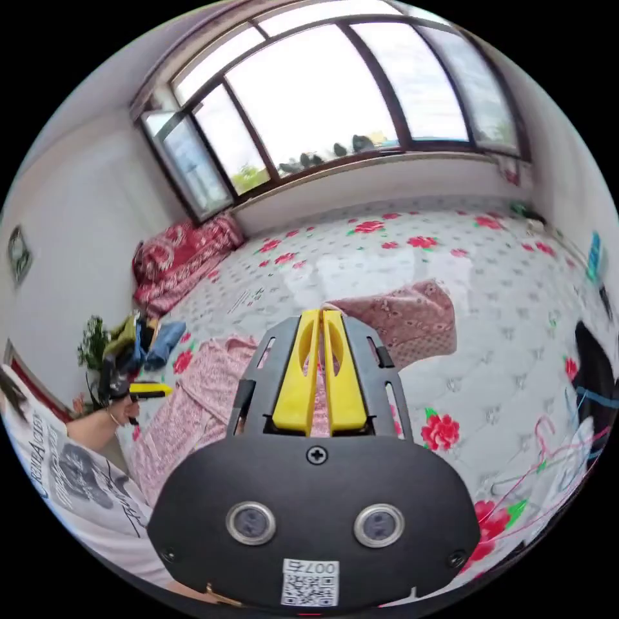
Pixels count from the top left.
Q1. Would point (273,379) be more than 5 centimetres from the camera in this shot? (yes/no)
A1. Yes

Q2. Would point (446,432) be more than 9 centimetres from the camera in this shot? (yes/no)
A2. Yes

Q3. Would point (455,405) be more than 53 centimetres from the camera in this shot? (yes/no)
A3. No

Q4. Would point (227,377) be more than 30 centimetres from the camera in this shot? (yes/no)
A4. Yes

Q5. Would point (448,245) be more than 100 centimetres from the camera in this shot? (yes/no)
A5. No

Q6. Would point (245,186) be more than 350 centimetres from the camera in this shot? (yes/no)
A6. No

